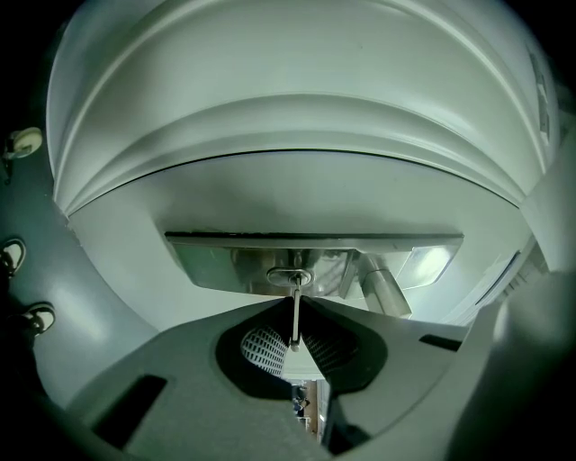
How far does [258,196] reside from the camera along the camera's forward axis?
0.09 metres

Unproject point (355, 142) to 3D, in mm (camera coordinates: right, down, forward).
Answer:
(36, -50, 65)

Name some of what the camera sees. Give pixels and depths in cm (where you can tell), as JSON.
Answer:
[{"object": "round keyhole", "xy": [290, 276], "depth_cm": 12.1}, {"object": "steel lock plate", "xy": [226, 264], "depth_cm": 11.0}, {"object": "thin metal key", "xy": [294, 318]}]

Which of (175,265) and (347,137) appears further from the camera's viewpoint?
(175,265)

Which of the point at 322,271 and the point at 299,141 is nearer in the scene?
the point at 299,141

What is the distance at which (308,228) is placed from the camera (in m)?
0.10

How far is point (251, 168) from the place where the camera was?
0.254 feet

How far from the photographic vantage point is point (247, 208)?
0.09m

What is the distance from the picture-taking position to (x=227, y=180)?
0.08m

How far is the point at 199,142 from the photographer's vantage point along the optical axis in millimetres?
67

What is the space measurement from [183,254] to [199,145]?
0.322 feet

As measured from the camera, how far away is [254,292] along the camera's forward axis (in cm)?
13.6

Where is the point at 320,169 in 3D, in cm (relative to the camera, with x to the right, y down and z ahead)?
(1.8, -3.7, 7.6)

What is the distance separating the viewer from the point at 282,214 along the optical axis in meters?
0.09

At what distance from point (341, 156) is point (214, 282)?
0.509 ft

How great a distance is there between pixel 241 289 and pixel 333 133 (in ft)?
0.49

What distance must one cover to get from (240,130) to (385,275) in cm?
14.1

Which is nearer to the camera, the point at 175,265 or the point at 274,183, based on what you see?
the point at 274,183
